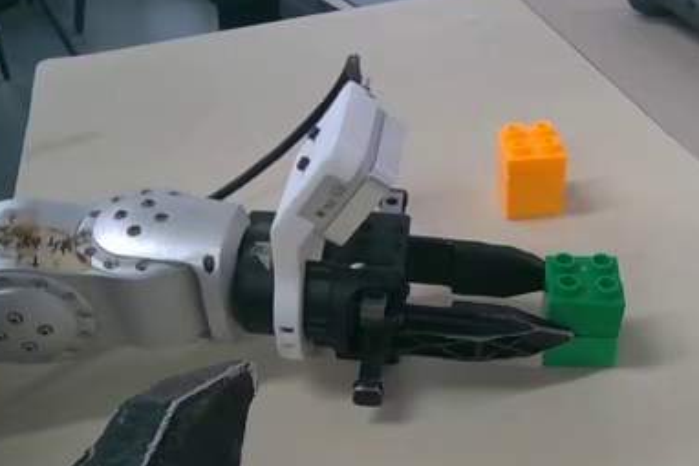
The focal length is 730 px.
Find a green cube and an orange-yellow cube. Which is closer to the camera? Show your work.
Green cube: pixel (588, 306), depth ≈ 28.7 cm
Orange-yellow cube: pixel (533, 167), depth ≈ 36.6 cm
Compare the depths: 28.7 < 36.6
Closer to the camera: green cube
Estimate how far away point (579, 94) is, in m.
0.49
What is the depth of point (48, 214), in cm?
28.1
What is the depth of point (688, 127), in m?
0.45
